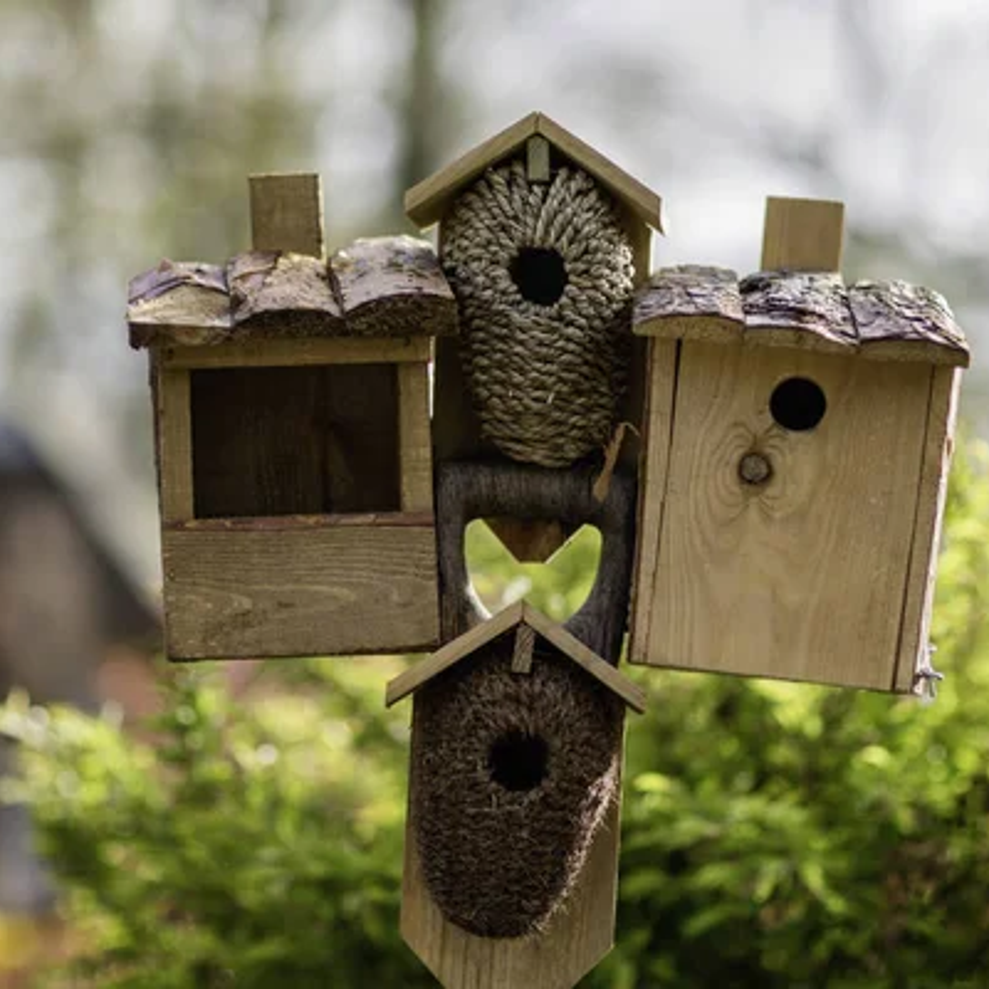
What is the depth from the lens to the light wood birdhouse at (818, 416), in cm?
342.1
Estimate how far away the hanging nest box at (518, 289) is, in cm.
342.9
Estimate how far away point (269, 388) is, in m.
3.43
